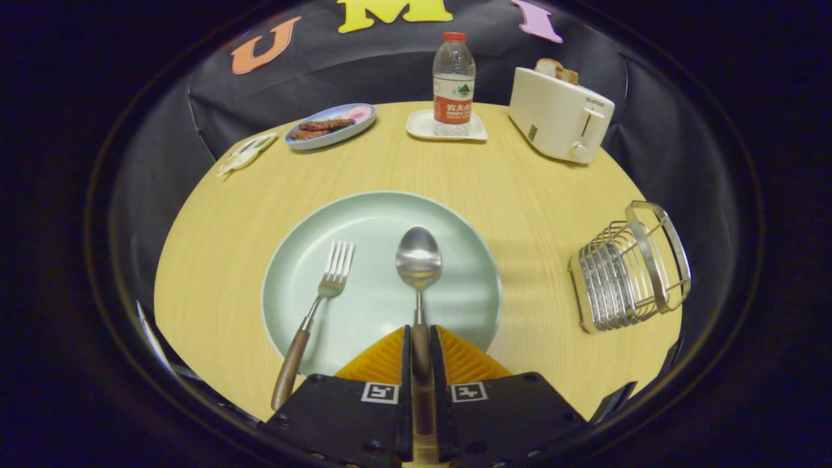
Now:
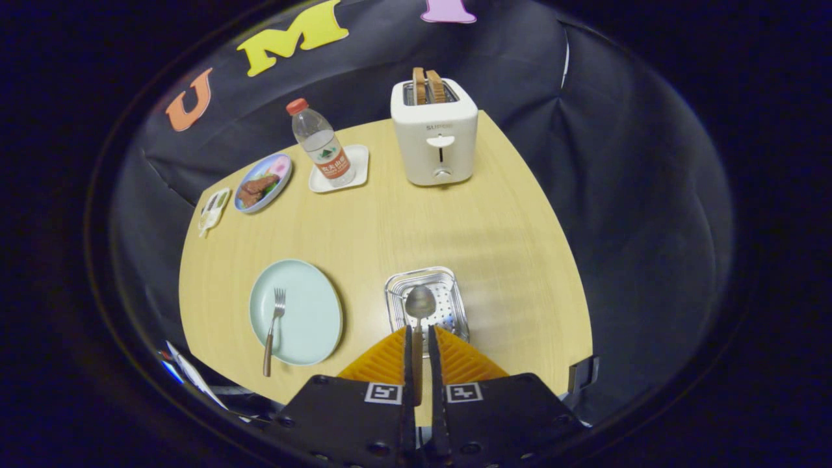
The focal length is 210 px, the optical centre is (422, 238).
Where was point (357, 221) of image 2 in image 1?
[488, 174]
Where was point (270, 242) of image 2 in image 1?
[335, 181]
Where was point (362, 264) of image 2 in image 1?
[508, 222]
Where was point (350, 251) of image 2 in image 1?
[487, 204]
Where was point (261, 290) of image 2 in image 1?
[302, 242]
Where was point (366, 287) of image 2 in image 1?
[520, 254]
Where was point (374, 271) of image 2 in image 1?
[527, 233]
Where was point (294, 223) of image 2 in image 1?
[383, 163]
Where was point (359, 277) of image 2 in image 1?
[508, 239]
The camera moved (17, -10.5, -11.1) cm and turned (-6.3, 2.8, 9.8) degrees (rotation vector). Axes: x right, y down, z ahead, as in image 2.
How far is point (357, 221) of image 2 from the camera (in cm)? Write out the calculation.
Same point in image 1: (488, 174)
Lens distortion: too large to triangulate
Depth by eye ≈ 36.0 cm
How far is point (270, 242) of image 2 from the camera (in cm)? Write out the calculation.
Same point in image 1: (335, 181)
Lens distortion: too large to triangulate
Depth by eye ≈ 35.6 cm
